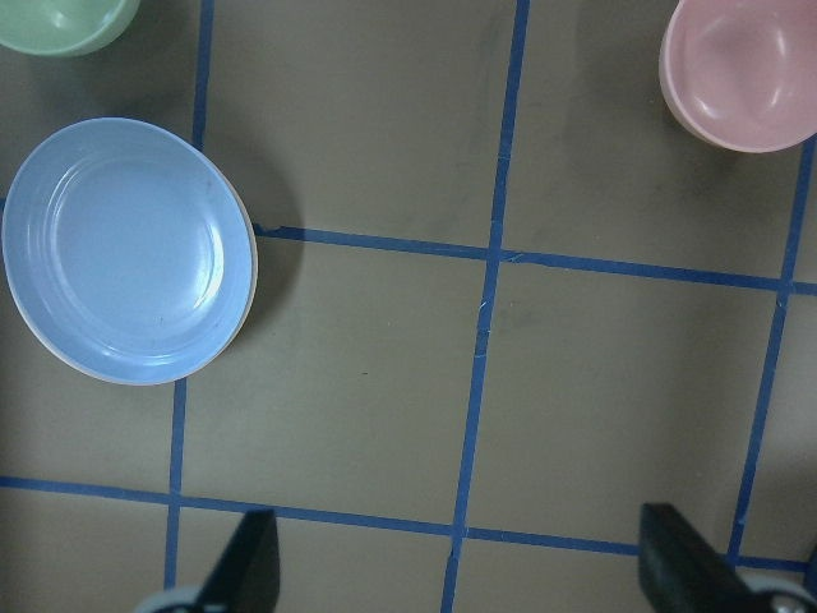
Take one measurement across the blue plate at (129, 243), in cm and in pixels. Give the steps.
True span ≈ 20.3 cm
Opposite edges: (129, 120), (129, 383)
Apparent span = 383 − 120 = 263 px
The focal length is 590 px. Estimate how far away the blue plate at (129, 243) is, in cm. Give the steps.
Distance from the camera = focal length × true span ÷ apparent span = 590 × 20.3 ÷ 263 = 45.5 cm
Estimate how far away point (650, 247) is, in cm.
48.0
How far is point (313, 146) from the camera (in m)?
0.476
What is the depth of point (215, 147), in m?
0.478
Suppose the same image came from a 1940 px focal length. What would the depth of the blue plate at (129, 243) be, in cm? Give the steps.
Distance from the camera = focal length × true span ÷ apparent span = 1940 × 20.3 ÷ 263 = 149.7 cm
